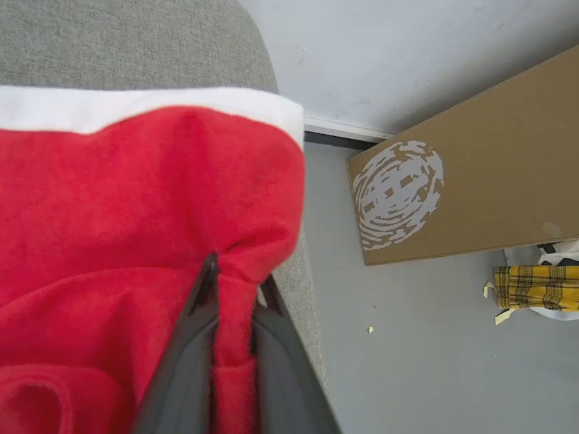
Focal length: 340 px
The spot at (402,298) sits seventy-four centimetres from the camera.
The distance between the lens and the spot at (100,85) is sixteen centimetres.
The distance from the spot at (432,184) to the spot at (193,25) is fifty-three centimetres.
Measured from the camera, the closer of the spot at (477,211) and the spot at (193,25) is the spot at (193,25).
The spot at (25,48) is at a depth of fourteen centimetres.
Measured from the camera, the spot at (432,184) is sixty-four centimetres away.
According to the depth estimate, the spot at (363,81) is fifty-nine centimetres from the camera.
